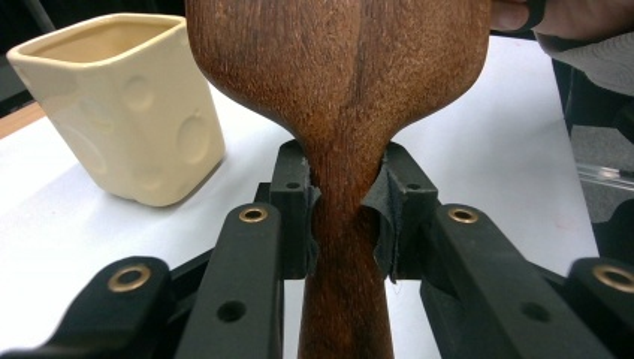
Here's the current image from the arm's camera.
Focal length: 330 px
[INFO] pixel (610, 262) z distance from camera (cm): 6
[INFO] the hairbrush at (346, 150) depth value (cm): 9
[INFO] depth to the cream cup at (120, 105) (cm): 18
